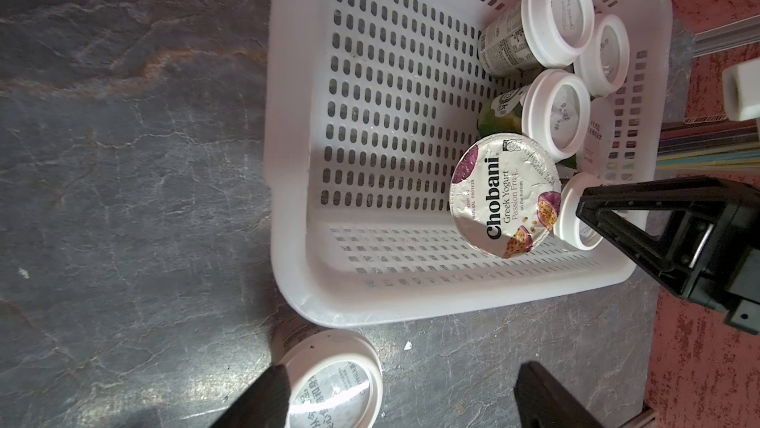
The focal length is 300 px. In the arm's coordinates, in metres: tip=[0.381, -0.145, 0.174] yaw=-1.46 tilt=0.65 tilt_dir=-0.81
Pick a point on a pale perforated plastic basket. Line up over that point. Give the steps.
Pale perforated plastic basket: pixel (378, 82)
Where the gripper would land: (342, 312)
Offset right in the image ≈ 0.070 m
Offset up in the image ≈ 0.133 m
Image right, in the arm's axes = (cos(yaw), sin(yaw)) = (cos(-1.46), sin(-1.46)) = (0.111, -0.994)
Image up, in the arm's axes = (-sin(yaw), cos(yaw)) = (0.994, 0.111)
Move = offset right × image right + offset up × image up = 0.070 × (0.111, -0.994) + 0.133 × (0.994, 0.111) = (0.140, -0.055) m
Target = tip + move = (0.381, -0.145) + (0.140, -0.055) = (0.521, -0.200) m
Distance to move = √(0.140² + (-0.055)²) = 0.150 m
Already lined up (within 0.02 m)? 0.150 ≥ 0.02, so no
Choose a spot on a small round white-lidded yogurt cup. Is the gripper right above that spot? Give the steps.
Small round white-lidded yogurt cup: pixel (506, 184)
Where the gripper would land: (342, 312)
Offset right in the image ≈ 0.153 m
Offset up in the image ≈ 0.053 m
Image right, in the arm's axes = (cos(yaw), sin(yaw)) = (cos(-1.46), sin(-1.46)) = (0.111, -0.994)
Image up, in the arm's axes = (-sin(yaw), cos(yaw)) = (0.994, 0.111)
Move = offset right × image right + offset up × image up = 0.153 × (0.111, -0.994) + 0.053 × (0.994, 0.111) = (0.070, -0.146) m
Target = tip + move = (0.381, -0.145) + (0.070, -0.146) = (0.451, -0.291) m
Distance to move = √(0.070² + (-0.146)²) = 0.162 m
Lined up (within 0.02 m)? 0.162 ≥ 0.02, so no
